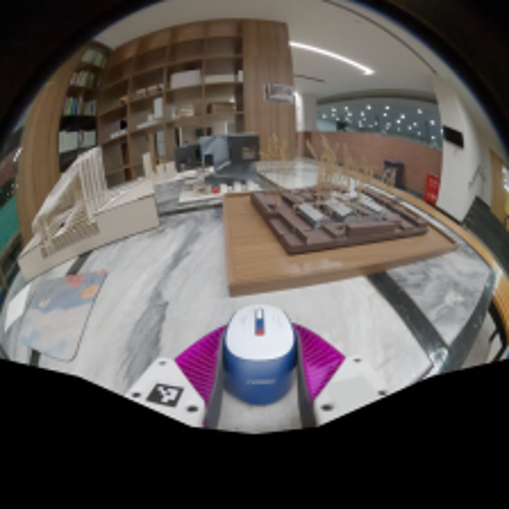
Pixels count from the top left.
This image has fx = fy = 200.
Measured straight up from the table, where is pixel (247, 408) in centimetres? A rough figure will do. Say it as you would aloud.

zero centimetres

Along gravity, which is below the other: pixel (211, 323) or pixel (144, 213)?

pixel (211, 323)

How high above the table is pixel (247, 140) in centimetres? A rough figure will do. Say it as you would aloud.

nineteen centimetres

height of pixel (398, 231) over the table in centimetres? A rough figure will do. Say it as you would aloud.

three centimetres

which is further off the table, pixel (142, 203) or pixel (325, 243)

pixel (142, 203)

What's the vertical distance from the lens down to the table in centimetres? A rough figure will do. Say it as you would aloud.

eighteen centimetres

